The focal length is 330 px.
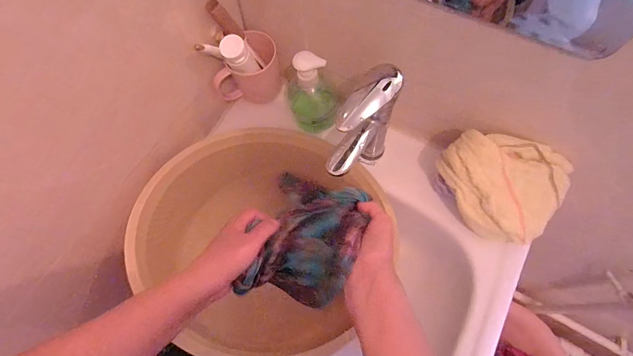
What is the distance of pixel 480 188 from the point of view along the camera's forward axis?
1.503 ft

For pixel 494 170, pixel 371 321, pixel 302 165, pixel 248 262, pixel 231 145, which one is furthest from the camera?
pixel 302 165

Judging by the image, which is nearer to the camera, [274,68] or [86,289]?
[86,289]

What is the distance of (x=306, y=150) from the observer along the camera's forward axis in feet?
2.03

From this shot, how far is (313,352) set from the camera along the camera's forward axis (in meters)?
0.39

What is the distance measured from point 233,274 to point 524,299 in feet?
3.02

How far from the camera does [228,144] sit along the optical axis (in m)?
0.57

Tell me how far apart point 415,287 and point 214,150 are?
1.500 ft

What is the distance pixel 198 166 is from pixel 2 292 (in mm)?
280

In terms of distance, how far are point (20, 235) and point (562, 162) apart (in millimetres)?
694

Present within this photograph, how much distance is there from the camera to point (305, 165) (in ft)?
2.07

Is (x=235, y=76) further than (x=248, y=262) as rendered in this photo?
Yes

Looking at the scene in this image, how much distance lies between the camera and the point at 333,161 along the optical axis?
455 millimetres

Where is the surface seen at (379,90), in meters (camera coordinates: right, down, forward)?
(0.078, -0.110, 0.413)

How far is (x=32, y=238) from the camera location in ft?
1.28

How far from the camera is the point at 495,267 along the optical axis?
0.50 m

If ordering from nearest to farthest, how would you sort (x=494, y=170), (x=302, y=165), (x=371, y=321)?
(x=371, y=321)
(x=494, y=170)
(x=302, y=165)

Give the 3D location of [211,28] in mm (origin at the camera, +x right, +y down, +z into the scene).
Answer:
(-160, -227, 502)

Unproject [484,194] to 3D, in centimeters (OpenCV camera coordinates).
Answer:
(23.4, 2.3, 45.9)

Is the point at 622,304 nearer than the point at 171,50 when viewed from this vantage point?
No

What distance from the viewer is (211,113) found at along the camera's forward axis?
589 mm

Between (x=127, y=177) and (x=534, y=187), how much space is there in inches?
23.14

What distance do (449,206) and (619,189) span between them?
1.736 ft
